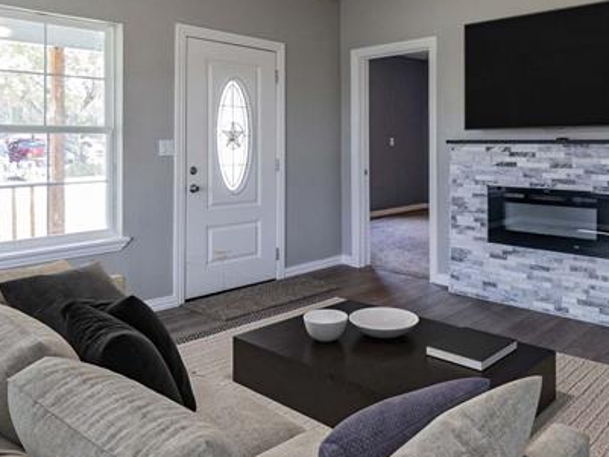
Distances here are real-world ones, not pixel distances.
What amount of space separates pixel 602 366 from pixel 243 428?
2.28 metres

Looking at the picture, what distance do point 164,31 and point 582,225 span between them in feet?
10.9

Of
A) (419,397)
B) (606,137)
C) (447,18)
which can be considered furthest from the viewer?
(447,18)

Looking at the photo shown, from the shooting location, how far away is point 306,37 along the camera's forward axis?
5.33 meters

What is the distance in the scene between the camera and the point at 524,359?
2.59 metres

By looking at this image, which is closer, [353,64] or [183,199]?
[183,199]

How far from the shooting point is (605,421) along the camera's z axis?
2714mm

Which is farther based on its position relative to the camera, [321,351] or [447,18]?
[447,18]

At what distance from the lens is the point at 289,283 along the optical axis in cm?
526

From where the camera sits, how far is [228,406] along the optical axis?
2073 mm

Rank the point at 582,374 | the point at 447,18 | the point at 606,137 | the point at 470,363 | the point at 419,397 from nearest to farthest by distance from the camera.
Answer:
the point at 419,397 → the point at 470,363 → the point at 582,374 → the point at 606,137 → the point at 447,18

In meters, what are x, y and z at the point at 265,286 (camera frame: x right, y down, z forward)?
(-0.31, 0.44, 5.17)

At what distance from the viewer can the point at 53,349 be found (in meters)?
1.39

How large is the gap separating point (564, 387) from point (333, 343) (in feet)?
4.09

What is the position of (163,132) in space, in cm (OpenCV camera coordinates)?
(-104, -74, 446)

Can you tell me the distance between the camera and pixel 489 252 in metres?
4.59

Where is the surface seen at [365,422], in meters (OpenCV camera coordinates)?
(0.11, 0.33, 1.11)

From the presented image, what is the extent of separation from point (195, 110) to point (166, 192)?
680 millimetres

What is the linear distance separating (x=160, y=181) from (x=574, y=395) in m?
3.05

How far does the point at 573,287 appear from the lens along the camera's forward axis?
4.17 meters

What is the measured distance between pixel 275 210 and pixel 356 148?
1048 millimetres

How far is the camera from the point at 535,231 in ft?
14.4
